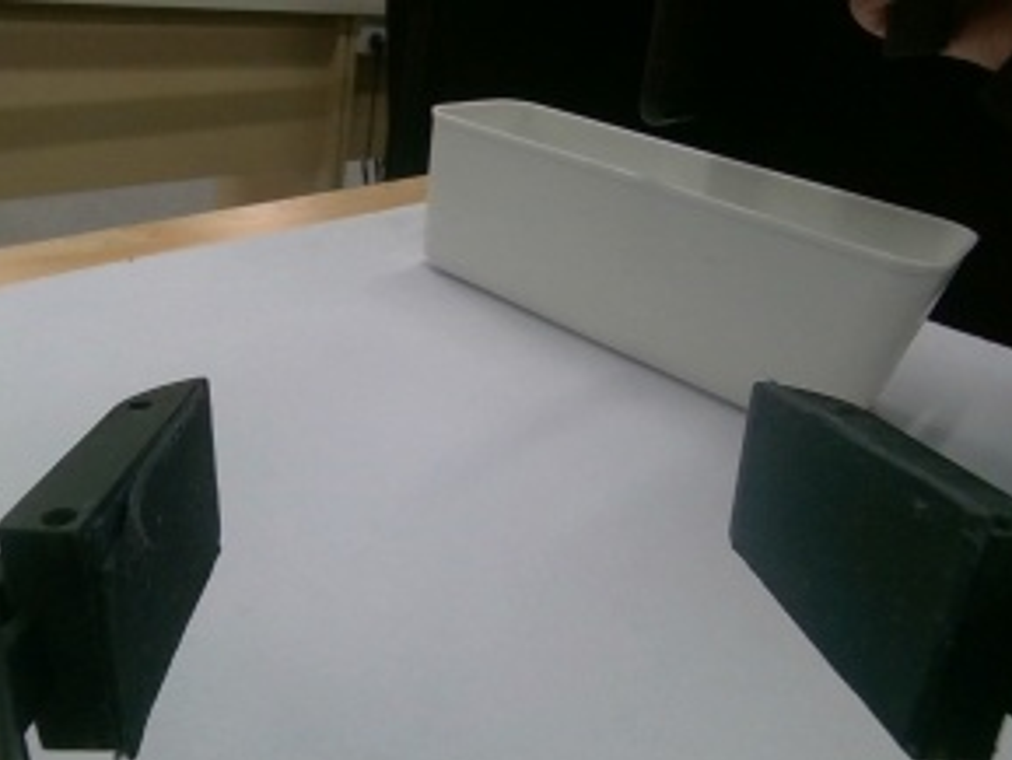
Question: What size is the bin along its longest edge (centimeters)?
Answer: 26.2 centimetres

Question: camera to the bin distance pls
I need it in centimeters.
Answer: 36.7 centimetres

